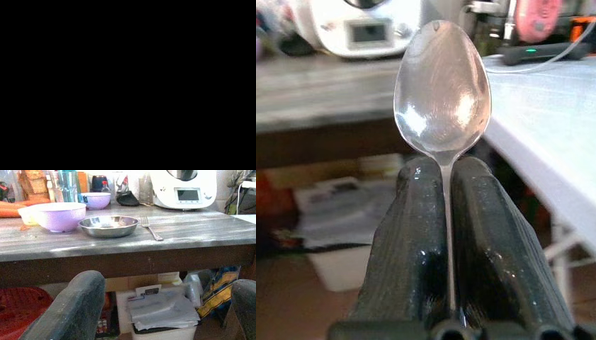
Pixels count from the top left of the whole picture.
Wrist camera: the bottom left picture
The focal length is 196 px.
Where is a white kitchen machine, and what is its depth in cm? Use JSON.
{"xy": [182, 185], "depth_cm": 79.6}
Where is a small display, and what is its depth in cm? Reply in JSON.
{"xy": [188, 195], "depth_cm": 78.7}
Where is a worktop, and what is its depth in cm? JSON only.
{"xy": [203, 228], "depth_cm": 56.1}
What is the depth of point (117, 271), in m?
0.447
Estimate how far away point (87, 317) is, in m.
0.076
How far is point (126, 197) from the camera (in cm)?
87.5
